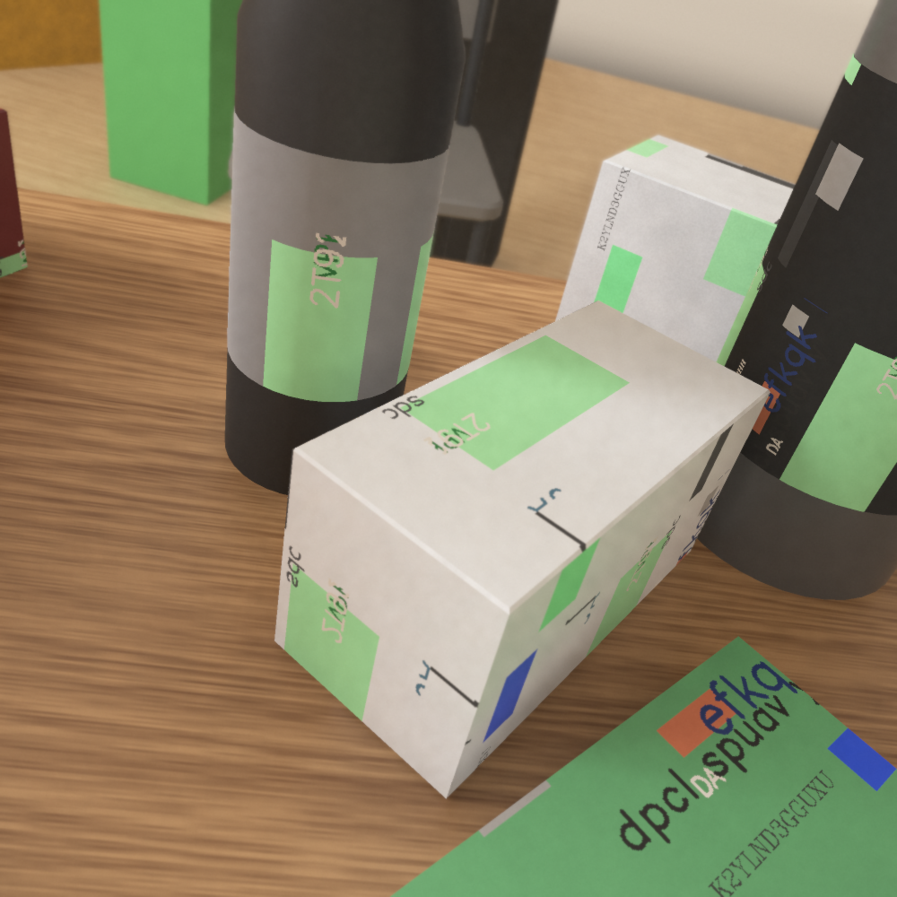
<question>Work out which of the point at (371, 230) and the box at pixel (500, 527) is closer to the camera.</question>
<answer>the box at pixel (500, 527)</answer>
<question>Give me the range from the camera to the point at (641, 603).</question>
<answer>273 mm from the camera.</answer>
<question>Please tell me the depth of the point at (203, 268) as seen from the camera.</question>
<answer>The camera is 391 mm from the point at (203, 268).</answer>
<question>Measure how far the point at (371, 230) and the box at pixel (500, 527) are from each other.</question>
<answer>It's about 93 mm.</answer>
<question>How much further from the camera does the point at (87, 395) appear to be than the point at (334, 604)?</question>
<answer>It's 98 mm deeper.</answer>
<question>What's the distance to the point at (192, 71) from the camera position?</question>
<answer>It's 2027 mm away.</answer>
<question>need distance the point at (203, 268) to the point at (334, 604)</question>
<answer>That's roughly 238 mm.</answer>
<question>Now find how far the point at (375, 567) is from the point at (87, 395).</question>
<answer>I get 168 mm.</answer>
